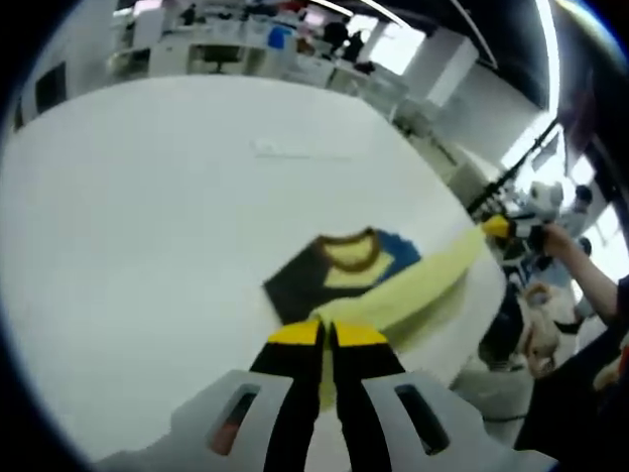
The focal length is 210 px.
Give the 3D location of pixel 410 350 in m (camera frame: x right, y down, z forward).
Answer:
(0.155, 0.189, 0.289)

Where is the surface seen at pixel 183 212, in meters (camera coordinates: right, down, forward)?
(-0.203, -0.035, 0.287)

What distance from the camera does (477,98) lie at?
2.89 m

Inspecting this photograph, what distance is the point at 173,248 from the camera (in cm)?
25.1

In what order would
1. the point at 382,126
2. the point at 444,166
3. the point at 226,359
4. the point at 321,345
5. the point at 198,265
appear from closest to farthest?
the point at 321,345
the point at 226,359
the point at 198,265
the point at 382,126
the point at 444,166

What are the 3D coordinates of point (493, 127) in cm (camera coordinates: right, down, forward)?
(370.6, -225.2, 284.6)

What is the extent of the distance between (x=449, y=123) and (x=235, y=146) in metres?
5.21

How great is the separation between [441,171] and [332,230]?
3646 mm

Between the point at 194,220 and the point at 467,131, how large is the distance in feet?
17.11

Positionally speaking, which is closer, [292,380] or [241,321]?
[292,380]

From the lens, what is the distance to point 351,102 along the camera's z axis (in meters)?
0.92

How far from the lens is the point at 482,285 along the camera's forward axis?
0.47 m

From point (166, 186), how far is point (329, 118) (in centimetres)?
58.7

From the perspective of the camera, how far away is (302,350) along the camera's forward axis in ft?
0.28

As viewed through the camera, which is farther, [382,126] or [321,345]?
[382,126]

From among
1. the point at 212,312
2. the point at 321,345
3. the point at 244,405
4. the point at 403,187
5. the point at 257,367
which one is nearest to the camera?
the point at 244,405

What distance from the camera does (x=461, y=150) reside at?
180.9cm

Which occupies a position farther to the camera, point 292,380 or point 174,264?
point 174,264

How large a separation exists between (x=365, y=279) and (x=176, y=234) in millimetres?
300

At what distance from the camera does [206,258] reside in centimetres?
26.4

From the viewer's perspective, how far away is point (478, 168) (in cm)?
167.0

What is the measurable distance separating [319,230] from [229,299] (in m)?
0.19

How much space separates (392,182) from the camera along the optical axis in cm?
56.8
